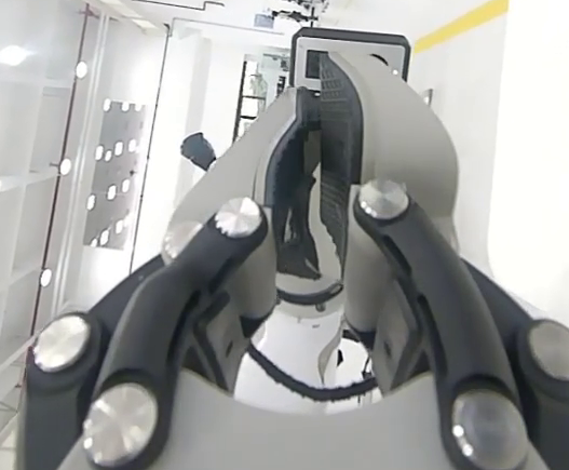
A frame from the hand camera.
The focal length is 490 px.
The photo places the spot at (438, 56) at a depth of 277 cm.
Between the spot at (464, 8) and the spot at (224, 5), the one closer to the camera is the spot at (464, 8).
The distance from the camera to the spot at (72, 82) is 691 cm.
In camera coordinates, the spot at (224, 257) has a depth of 9 cm.
